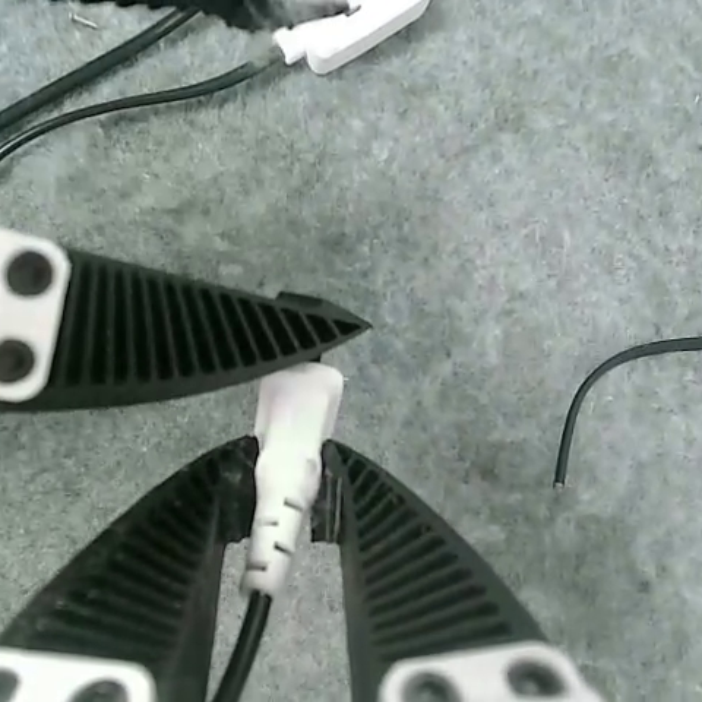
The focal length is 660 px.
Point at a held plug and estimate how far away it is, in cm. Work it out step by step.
Position in the image: (294, 402)
Edge pixels: (255, 473), (320, 483)
Apparent size = √((320 − 255)² + (483 − 473)²) = 66 px
Physical size ≈ 1.2 cm
Depth = focal length × physical size ÷ apparent size = 660 × 1.2 ÷ 66 = 12.0 cm
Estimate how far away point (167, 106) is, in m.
0.232
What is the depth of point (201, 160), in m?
0.233
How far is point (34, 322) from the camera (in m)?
0.082
